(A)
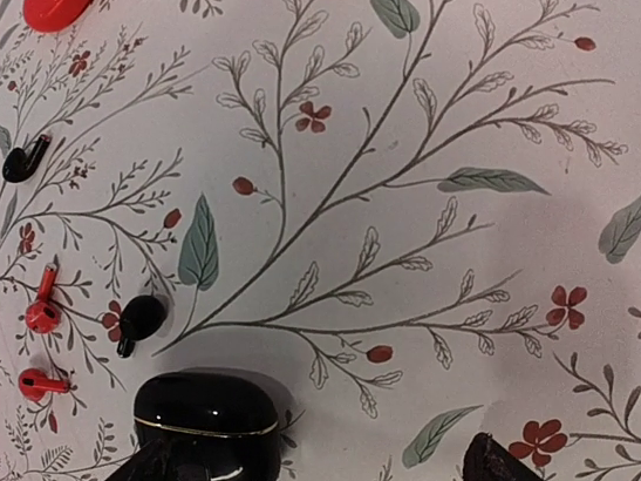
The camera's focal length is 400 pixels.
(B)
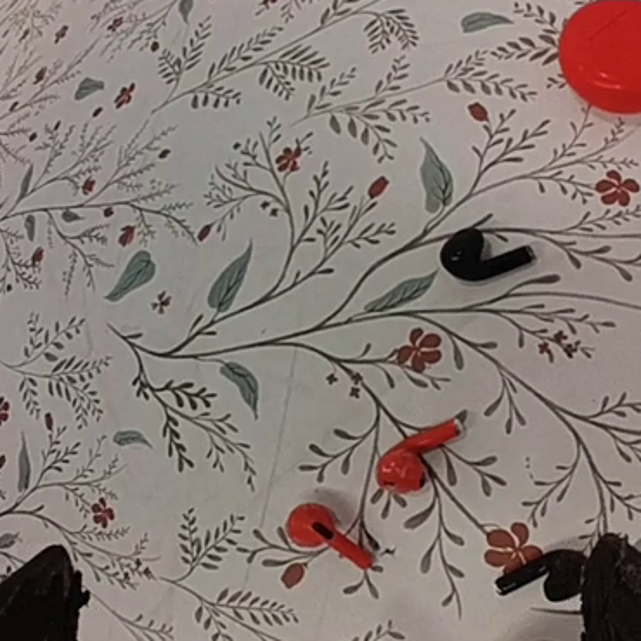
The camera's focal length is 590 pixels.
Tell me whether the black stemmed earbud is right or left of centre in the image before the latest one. Left
